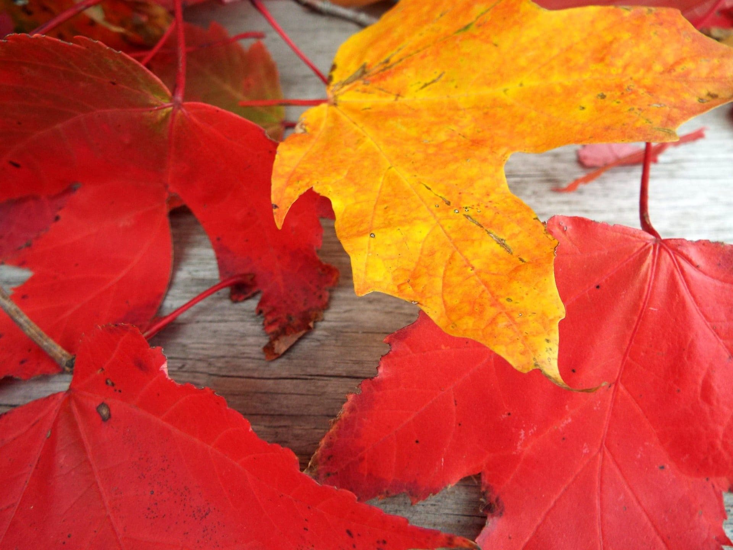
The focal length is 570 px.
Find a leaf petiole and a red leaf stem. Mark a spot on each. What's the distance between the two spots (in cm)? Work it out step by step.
Leaf petiole: at (193, 301), depth ~ 10.6 cm
Red leaf stem: at (193, 47), depth ~ 12.9 cm
Difference in the image plane ~ 5.7 cm
Depth difference = 12.9 - 10.6 = 2.3 cm
Straight-line distance = sqrt(difference in the image plane**2 + depth difference**2) = sqrt(5.7**2 + 2.3**2) = 6.1 cm
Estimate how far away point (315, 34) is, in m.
0.155
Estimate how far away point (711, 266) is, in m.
0.092
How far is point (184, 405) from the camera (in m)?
0.081
